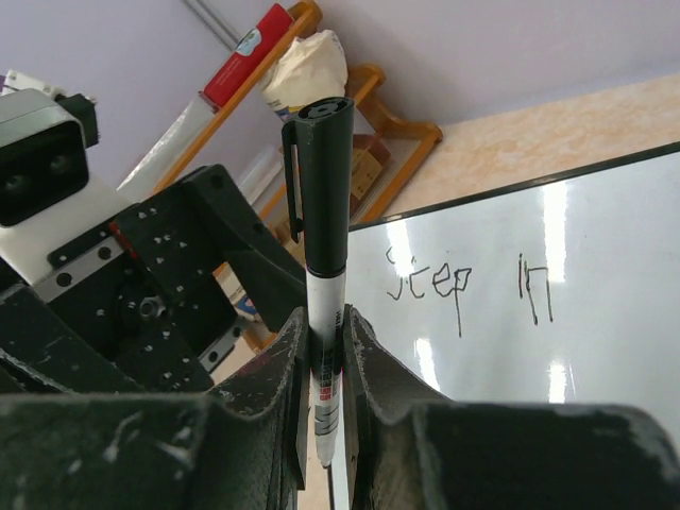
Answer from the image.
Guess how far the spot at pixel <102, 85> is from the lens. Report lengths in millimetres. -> 724 millimetres
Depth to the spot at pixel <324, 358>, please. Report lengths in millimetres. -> 130 millimetres
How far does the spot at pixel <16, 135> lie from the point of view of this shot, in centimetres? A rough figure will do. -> 15 centimetres
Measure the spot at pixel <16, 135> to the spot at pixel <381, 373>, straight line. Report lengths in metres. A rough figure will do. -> 0.15 metres
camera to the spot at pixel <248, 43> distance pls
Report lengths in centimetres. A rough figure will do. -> 65 centimetres
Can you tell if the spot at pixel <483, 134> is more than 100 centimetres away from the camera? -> No
